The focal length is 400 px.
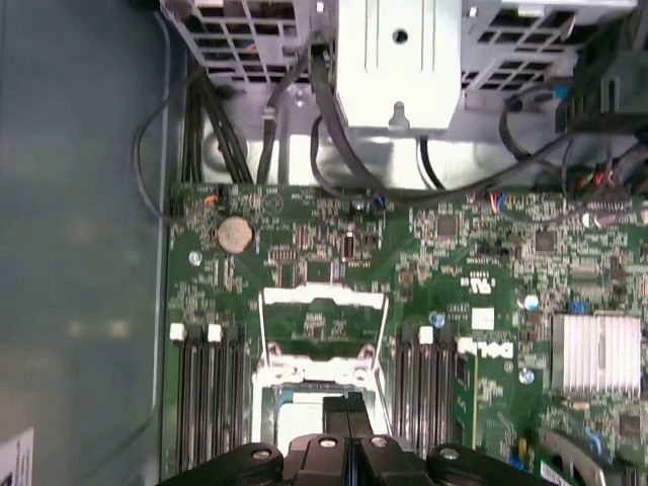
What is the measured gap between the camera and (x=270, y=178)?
250 millimetres

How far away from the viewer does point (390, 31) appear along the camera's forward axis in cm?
15.5

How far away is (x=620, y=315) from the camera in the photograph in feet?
0.751

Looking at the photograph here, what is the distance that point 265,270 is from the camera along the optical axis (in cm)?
23.4

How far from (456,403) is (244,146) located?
0.197 meters

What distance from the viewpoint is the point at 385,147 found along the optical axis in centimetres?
25.1

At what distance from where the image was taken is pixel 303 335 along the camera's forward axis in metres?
0.233

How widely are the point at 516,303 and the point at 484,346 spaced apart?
0.104ft

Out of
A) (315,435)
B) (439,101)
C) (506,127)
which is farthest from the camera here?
(506,127)

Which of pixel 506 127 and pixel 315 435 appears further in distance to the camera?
pixel 506 127

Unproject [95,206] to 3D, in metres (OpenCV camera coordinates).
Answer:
(-0.093, -0.017, 0.164)

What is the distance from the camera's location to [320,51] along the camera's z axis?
0.179 meters

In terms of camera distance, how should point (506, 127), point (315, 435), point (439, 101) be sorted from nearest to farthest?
1. point (315, 435)
2. point (439, 101)
3. point (506, 127)

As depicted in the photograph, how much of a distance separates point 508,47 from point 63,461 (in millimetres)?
261

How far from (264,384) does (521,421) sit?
0.151 meters

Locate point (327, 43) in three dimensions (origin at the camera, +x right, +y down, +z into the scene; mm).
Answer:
(2, -90, 176)

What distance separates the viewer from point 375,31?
0.155 metres

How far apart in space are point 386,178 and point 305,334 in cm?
10.7

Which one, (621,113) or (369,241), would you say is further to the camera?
(369,241)

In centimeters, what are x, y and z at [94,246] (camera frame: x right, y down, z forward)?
(-9.3, 0.0, 16.4)

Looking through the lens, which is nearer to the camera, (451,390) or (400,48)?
(400,48)

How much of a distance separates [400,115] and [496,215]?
0.370 feet

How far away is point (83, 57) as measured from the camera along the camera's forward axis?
0.153 metres
